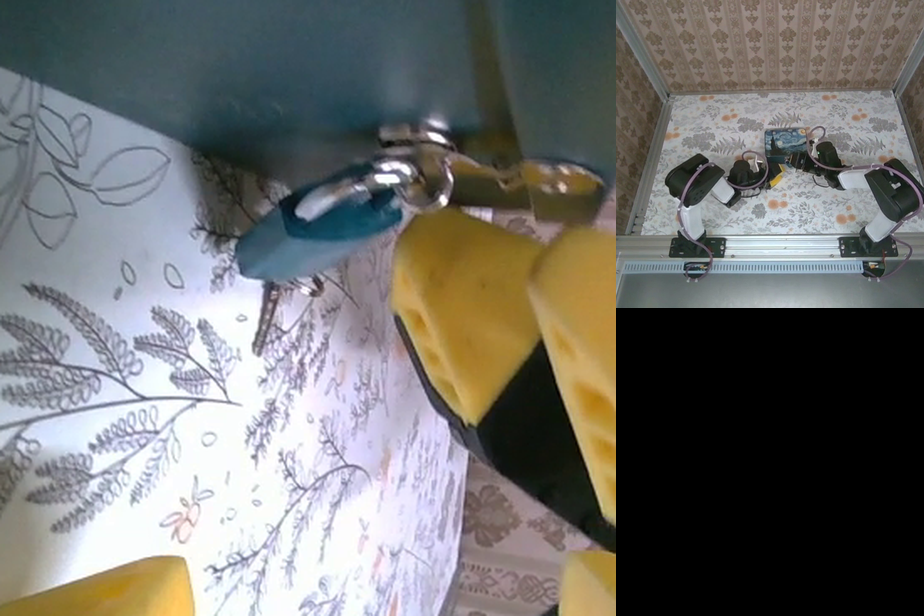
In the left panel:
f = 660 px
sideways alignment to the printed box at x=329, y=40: left: 0.6 centimeters
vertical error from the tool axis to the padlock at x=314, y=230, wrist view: up: 3.9 centimeters
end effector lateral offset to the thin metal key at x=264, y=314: left: 2.6 centimeters
